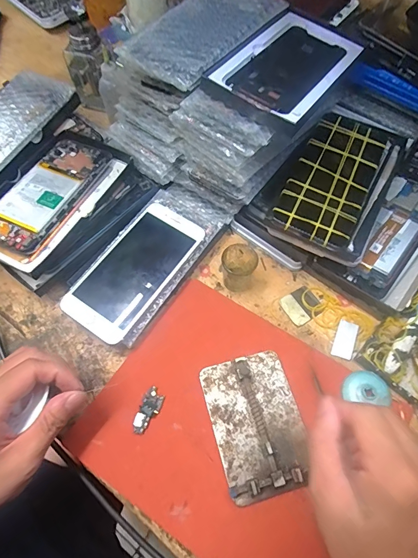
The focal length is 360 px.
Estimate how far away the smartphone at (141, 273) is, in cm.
37.4
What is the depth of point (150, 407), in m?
0.325
